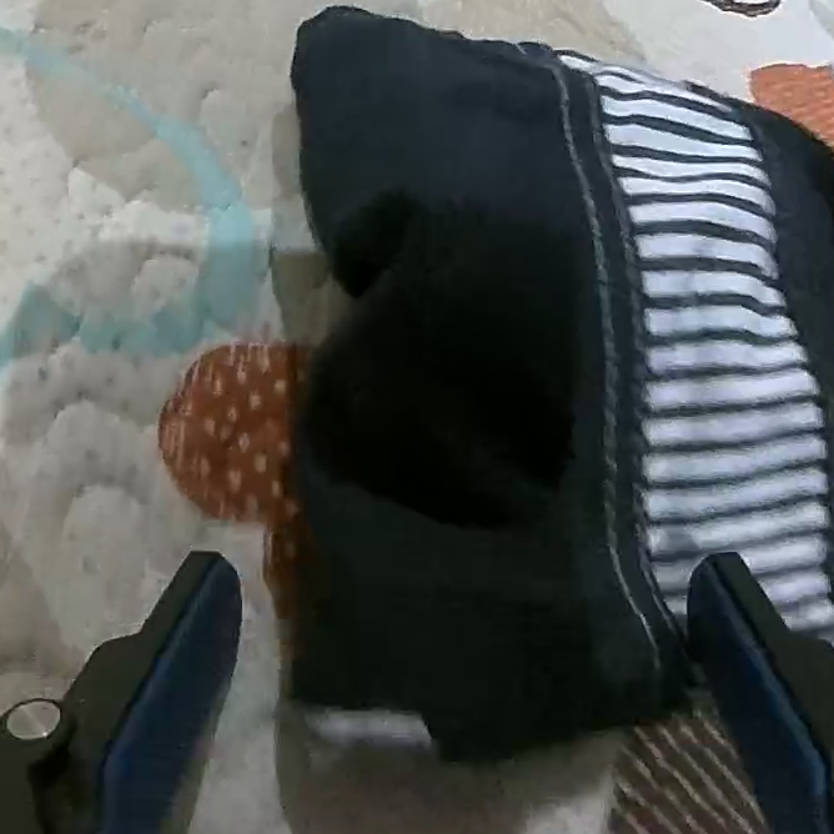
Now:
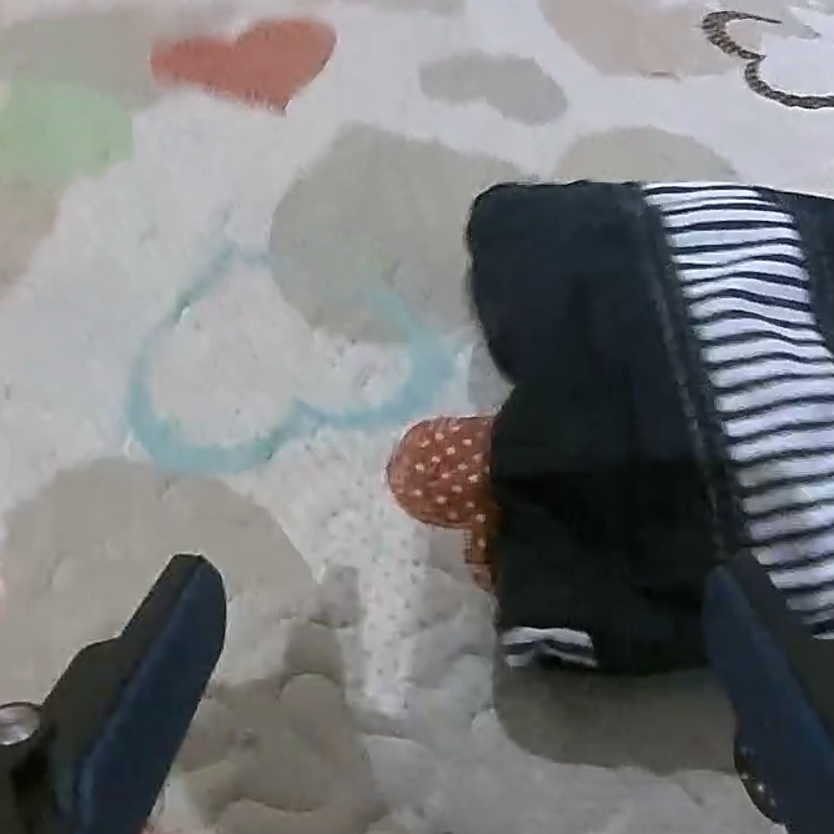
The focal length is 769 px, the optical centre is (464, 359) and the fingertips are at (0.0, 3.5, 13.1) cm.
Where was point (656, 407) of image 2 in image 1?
[567, 365]
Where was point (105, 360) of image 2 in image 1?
out of view
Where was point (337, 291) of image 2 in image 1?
[116, 113]
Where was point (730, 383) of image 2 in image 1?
[675, 345]
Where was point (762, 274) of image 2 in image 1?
[729, 198]
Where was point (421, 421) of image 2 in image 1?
[216, 347]
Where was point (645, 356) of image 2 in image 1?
[561, 290]
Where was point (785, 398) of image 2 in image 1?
[738, 367]
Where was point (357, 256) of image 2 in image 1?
[155, 65]
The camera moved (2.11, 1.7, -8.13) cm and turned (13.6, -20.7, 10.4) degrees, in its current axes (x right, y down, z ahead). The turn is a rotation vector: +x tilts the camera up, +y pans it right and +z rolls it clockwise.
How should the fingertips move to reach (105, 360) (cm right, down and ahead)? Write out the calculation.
Same point in image 1: out of view, so can't triangulate
Estimated depth ≈ 22.4 cm
Right of the camera ≈ -11.3 cm
Down from the camera ≈ 0.0 cm
From the fingertips = (right, down, depth) − fingertips = (-11.3, 0.0, 22.4) − (0.0, 3.5, 13.1) = (-11.3, -3.5, 9.3) cm
Between the fingers? no
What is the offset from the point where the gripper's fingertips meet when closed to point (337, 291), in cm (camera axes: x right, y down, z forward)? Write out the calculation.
Same point in image 1: (116, 113)
Lens distortion: too large to triangulate
Estimated depth ≈ 25.4 cm
Right of the camera = (x − centre x) × depth / focal length = (337 − 464) × 25.4 / 769 = -4.2 cm
Down from the camera = (y − centre y) × depth / focal length = (291 − 359) × 25.4 / 769 = -2.2 cm
From the fingertips = (right, down, depth) − fingertips = (-4.2, -2.2, 25.4) − (0.0, 3.5, 13.1) = (-4.2, -5.7, 12.3) cm
Between the fingers? no
